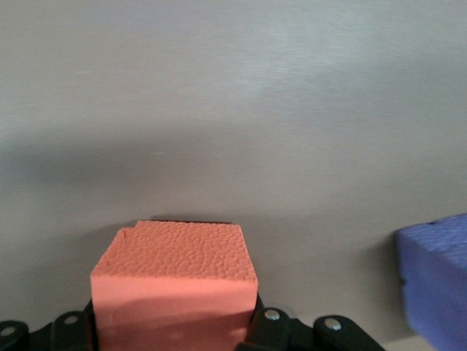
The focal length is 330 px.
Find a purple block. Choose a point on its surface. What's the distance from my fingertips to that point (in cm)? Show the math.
Where the fingertips would meet: pixel (179, 283), depth ≈ 16.4 cm
Purple block: pixel (433, 281), depth ≈ 16.3 cm
Forward = object depth − fingertip depth = 16.3 − 16.4 = -0.1 cm
Right of the fingertips ≈ 12.9 cm
Down from the fingertips ≈ -0.1 cm
Straight-line distance = √(forward² + right² + down²) = √((-0.1)² + 12.9² + (-0.1)²) = 12.9 cm
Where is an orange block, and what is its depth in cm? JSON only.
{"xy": [171, 278], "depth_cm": 10.8}
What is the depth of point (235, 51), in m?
0.162
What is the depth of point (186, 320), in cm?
11.2
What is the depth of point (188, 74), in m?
0.164
